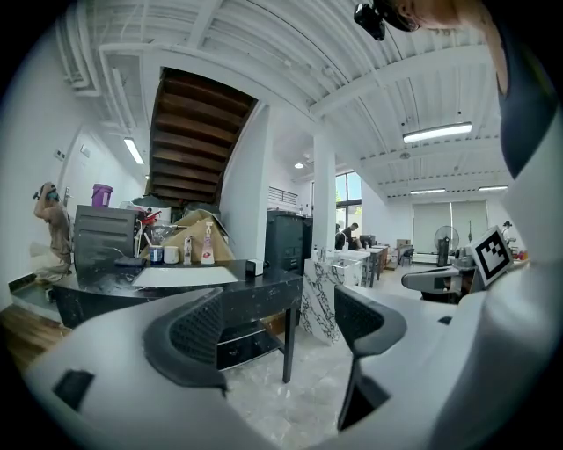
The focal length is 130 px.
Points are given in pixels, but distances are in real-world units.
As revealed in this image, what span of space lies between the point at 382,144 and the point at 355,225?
2170 mm

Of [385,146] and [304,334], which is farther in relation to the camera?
[385,146]

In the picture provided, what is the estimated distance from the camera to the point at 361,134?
6.345ft

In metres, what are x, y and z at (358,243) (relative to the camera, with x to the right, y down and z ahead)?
(2.103, 0.511, 3.343)

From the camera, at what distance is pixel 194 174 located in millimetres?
1953

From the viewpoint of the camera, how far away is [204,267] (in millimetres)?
658

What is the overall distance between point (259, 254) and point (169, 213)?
1274mm

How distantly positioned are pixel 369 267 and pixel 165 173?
168.22 inches

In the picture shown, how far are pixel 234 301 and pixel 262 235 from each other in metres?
0.897

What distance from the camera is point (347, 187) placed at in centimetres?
575.7

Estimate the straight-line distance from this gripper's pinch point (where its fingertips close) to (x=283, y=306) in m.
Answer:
0.548

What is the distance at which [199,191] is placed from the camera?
2233mm

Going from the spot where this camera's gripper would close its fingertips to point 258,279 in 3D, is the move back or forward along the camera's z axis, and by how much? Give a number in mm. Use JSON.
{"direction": "forward", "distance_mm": 464}

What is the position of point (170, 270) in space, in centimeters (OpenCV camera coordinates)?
(-54.7, 22.1, 51.9)

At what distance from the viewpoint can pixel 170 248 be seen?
60.6 centimetres

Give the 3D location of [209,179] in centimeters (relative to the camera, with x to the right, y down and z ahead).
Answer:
(-128.3, -81.5, 212.5)

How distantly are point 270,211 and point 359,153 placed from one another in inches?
100.21

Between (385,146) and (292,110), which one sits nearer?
(292,110)

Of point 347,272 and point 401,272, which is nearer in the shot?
point 347,272

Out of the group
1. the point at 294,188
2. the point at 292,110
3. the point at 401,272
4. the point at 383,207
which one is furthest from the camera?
the point at 294,188

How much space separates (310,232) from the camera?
2024 millimetres

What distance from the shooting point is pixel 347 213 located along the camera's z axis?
18.822 ft

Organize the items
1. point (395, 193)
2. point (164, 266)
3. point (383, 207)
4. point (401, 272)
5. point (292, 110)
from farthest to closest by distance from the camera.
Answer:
point (383, 207), point (395, 193), point (401, 272), point (292, 110), point (164, 266)

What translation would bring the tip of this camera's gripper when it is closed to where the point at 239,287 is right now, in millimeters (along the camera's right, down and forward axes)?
(-166, 181, 348)

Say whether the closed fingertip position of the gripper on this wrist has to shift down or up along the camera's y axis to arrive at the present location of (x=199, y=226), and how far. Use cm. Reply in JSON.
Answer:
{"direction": "up", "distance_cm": 4.8}

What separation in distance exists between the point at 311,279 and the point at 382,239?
16.875 ft

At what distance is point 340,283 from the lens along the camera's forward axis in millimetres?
1017
